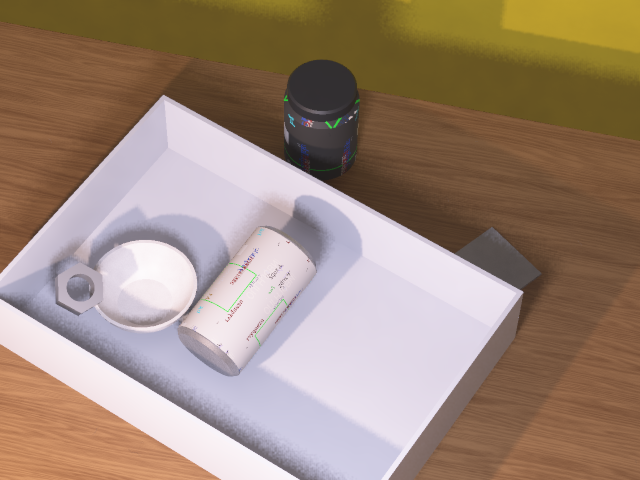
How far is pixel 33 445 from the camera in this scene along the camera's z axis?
1675 millimetres

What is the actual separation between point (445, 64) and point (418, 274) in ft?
1.411

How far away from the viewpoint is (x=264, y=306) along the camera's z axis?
66.00 inches

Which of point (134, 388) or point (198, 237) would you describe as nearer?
point (134, 388)

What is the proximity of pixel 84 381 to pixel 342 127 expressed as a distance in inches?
12.84

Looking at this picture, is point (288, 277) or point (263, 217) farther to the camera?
point (263, 217)

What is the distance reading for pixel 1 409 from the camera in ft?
5.557

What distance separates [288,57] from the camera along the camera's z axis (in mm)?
2169

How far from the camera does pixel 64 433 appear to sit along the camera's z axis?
1682 millimetres

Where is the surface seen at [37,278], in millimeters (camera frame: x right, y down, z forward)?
(-250, 34, 1741)

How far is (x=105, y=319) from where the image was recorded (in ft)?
5.607

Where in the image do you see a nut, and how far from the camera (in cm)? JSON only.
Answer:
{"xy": [90, 278], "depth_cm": 169.8}

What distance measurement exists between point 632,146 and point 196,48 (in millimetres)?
558

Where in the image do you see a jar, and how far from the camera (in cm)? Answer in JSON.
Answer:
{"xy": [321, 119], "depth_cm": 175.6}

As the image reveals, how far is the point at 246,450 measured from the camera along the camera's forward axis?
5.219ft

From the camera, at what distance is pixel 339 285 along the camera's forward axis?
176.7cm

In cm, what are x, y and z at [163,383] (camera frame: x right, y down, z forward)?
(-13.6, 12.4, 170.7)

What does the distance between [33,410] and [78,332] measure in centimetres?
8.4
